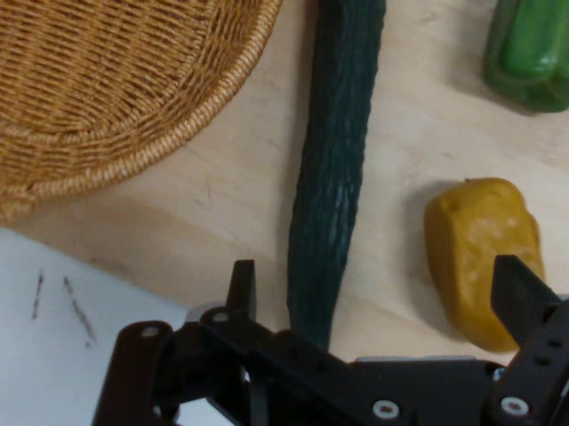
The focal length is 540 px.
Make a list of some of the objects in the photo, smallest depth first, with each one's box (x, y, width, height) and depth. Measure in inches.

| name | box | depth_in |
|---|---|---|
| yellow potato | [424, 178, 120, 173] | 10.9 |
| green bell pepper | [484, 0, 85, 113] | 11.3 |
| green cucumber | [287, 0, 99, 349] | 12.0 |
| wicker basket | [0, 0, 281, 225] | 12.8 |

